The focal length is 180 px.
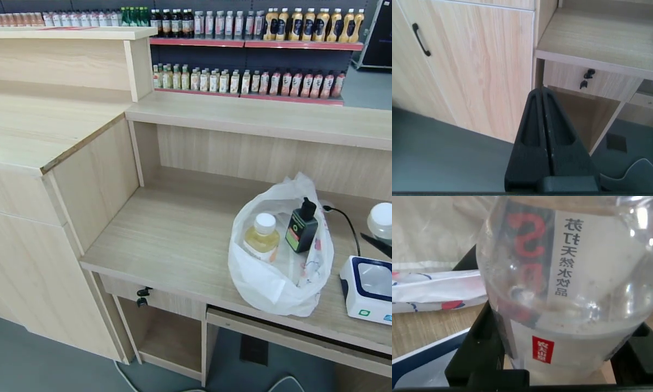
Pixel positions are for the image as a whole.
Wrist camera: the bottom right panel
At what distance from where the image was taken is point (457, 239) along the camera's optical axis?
0.955ft

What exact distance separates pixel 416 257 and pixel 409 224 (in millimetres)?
51

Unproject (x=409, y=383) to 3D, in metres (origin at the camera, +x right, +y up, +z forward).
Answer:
(-0.089, -0.070, 0.145)

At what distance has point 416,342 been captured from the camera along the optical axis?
20.6cm

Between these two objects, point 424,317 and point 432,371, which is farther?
point 424,317

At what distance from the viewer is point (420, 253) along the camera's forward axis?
0.245 m

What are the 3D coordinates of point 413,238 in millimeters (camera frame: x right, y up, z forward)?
(-145, 74, 247)

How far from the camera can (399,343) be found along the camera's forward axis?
0.197 m

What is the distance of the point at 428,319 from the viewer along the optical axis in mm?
224

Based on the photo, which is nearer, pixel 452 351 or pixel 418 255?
pixel 452 351

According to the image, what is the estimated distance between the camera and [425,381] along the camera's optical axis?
0.496ft

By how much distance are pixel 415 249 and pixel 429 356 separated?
150 millimetres

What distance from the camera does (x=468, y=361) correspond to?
7.3 centimetres

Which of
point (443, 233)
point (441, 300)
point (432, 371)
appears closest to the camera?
point (432, 371)

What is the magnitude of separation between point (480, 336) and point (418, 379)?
0.100m

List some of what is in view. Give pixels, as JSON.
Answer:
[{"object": "clear bottle", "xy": [580, 294]}]

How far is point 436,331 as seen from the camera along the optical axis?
22.3cm

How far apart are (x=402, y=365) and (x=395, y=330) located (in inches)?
2.55
